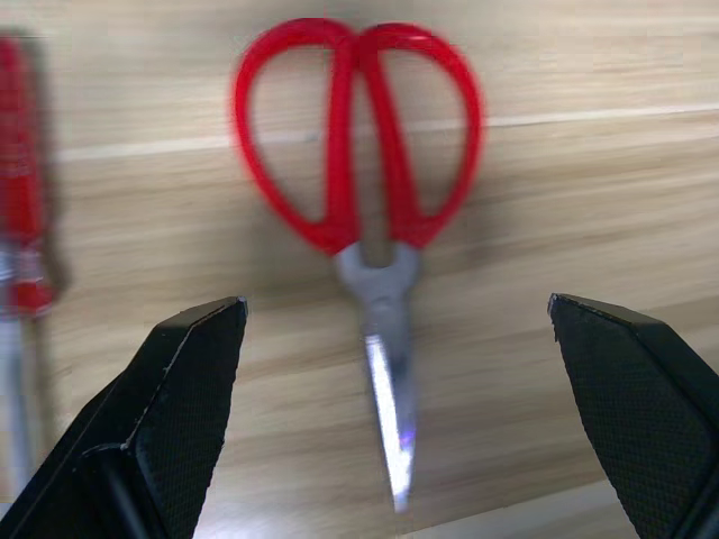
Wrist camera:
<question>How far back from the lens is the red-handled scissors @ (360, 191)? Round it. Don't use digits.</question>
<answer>sixteen centimetres</answer>
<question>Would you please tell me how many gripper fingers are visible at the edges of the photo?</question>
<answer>There are two gripper fingers visible.</answer>
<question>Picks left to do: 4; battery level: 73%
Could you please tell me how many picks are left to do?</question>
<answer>4 picks</answer>
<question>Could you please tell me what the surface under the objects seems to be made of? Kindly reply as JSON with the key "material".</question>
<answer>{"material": "wood"}</answer>
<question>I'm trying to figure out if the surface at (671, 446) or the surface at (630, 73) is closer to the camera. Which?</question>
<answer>the surface at (671, 446)</answer>
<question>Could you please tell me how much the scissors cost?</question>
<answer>I'm sorry, but the price of the scissors can't be told from this photo.</answer>
